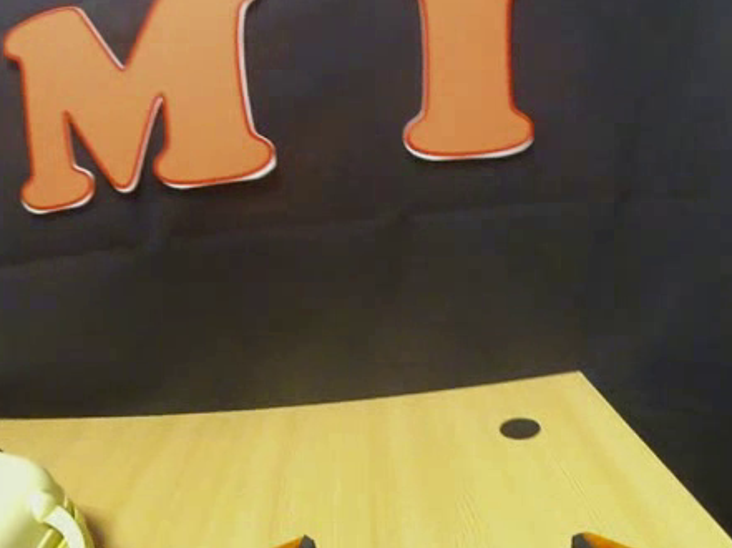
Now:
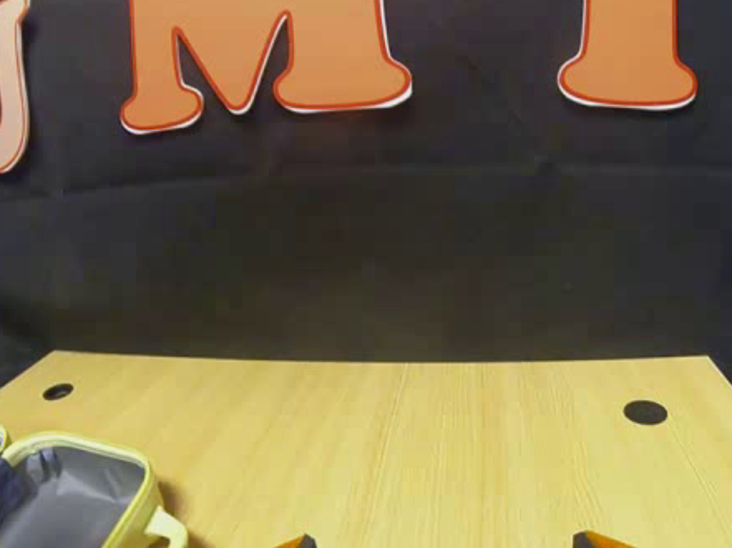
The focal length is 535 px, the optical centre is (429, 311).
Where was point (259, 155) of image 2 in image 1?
[147, 227]
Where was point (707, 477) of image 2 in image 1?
[580, 482]
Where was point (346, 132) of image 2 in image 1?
[222, 199]
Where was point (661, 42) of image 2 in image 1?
[497, 93]
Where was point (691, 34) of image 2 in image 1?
[525, 81]
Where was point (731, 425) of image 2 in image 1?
[601, 433]
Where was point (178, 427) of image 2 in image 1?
[101, 481]
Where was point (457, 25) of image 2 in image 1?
[311, 96]
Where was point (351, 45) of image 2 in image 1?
[219, 124]
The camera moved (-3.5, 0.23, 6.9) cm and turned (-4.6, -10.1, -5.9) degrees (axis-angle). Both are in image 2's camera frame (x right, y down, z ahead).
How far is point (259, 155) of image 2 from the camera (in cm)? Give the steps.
In image 1: (147, 227)
Lens distortion: too large to triangulate
Depth ≈ 56.6 cm
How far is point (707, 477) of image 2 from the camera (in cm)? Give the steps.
In image 1: (580, 482)
Lens distortion: too large to triangulate
Depth ≈ 47.2 cm
